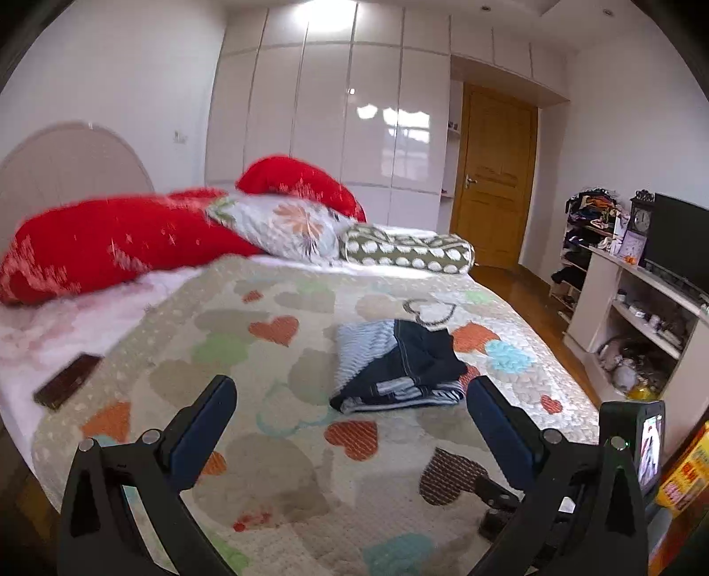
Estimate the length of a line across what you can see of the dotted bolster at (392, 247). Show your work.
True span ≈ 41.5 cm
Endpoints: (341, 242), (473, 256)
Span in pixels = sqrt((473 - 341)^2 + (256 - 242)^2) = 133 px
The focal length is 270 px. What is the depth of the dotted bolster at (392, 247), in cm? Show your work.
Depth = focal length * true span / span in pixels = 270 * 41.5 / 133 = 84.2 cm
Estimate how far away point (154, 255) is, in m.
0.601
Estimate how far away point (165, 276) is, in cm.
61.4
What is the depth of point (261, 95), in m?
1.808
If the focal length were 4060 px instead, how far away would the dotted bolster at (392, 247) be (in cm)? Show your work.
Depth = focal length * true span / span in pixels = 4060 * 41.5 / 133 = 1266.8 cm
